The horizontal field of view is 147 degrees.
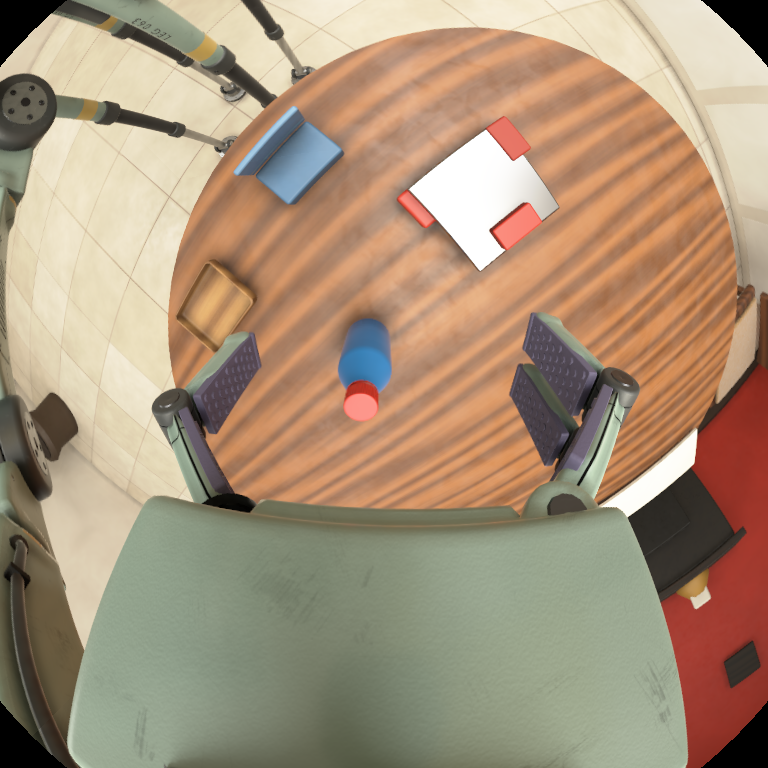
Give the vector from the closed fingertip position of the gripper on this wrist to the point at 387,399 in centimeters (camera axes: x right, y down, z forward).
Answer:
(0.3, 3.9, 33.5)

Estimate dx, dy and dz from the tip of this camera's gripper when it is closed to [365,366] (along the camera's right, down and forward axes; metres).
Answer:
(-0.021, -0.003, 0.168)

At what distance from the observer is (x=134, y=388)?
1.333 meters

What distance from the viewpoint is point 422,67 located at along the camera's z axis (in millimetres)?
213

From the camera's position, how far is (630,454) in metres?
0.562

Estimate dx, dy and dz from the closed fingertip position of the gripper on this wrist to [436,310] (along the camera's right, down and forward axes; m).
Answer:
(0.068, -0.083, 0.259)

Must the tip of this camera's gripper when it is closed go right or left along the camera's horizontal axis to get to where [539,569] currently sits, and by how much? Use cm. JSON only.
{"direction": "right", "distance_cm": 1.8}

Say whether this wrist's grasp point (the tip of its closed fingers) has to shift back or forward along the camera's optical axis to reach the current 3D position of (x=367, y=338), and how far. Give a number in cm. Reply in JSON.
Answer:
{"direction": "forward", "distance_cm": 20.3}

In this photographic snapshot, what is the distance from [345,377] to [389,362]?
0.171 feet

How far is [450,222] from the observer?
0.296m

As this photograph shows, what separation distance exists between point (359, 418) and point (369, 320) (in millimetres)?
155

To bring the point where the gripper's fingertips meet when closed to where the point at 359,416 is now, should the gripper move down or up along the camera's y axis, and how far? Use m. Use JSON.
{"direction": "down", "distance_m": 0.045}

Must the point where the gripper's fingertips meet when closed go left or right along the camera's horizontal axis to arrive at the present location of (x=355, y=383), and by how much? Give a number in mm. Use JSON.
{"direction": "left", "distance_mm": 29}

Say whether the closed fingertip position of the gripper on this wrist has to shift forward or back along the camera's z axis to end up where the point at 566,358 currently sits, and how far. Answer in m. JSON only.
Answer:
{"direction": "back", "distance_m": 0.039}

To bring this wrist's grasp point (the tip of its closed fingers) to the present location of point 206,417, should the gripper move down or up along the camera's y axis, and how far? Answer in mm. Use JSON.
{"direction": "down", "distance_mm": 26}

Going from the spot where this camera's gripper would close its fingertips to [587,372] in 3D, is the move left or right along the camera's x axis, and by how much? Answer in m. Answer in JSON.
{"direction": "right", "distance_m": 0.061}

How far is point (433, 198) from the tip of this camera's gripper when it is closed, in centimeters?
24.7

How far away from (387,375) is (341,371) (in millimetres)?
49

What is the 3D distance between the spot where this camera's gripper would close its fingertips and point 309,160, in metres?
0.281

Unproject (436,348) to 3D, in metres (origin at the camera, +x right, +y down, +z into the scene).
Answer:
(0.074, -0.050, 0.418)
